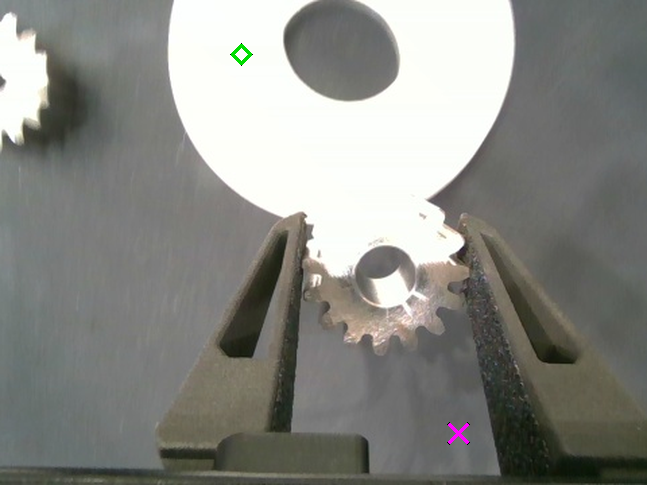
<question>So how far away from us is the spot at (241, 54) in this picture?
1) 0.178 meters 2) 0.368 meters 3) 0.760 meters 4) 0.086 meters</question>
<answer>1) 0.178 meters</answer>
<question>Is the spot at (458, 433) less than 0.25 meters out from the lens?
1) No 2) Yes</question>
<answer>2) Yes</answer>
